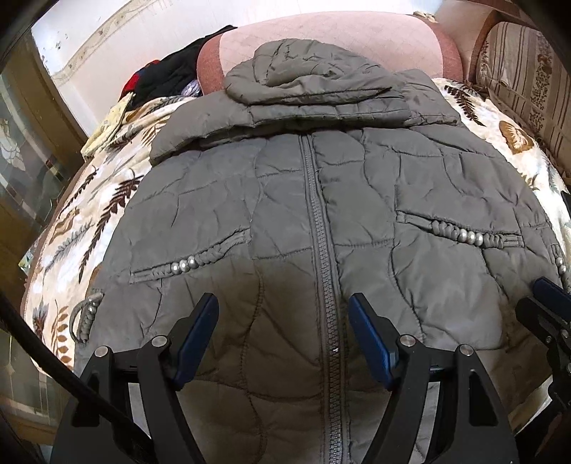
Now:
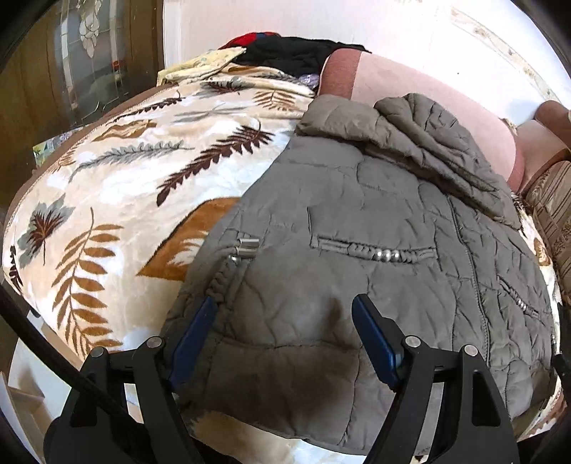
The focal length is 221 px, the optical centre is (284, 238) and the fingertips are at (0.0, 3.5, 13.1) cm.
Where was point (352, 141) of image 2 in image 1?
[185, 148]
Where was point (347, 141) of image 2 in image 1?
[182, 150]
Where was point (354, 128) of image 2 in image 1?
[176, 137]
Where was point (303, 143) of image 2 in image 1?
[147, 178]
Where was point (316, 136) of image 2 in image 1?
[161, 161]
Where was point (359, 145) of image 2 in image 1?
[195, 145]
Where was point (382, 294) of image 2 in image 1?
[168, 312]
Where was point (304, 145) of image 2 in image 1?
[146, 180]
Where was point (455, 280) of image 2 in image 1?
[271, 262]
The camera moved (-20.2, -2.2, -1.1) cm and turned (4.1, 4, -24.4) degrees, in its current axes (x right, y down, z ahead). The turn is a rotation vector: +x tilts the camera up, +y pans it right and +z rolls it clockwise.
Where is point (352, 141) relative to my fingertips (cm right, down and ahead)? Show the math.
Match in image 1: (185, 148)
Lens distortion: too large to triangulate
Depth ≈ 29.5 cm
Right of the camera ≈ 10.2 cm
Down from the camera ≈ -14.4 cm
Offset = (right, down, depth) - fingertips = (10.2, -14.4, 29.5) - (0.0, 3.5, 13.1) = (10.2, -17.9, 16.4) cm
Would the fingertips close on that exact spot? no
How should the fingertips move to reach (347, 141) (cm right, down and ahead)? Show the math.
Match in image 1: (182, 150)
Lens distortion: too large to triangulate
Depth ≈ 29.7 cm
Right of the camera ≈ 9.5 cm
Down from the camera ≈ -14.5 cm
Offset = (right, down, depth) - fingertips = (9.5, -14.5, 29.7) - (0.0, 3.5, 13.1) = (9.5, -18.0, 16.6) cm
Would the fingertips close on that exact spot? no
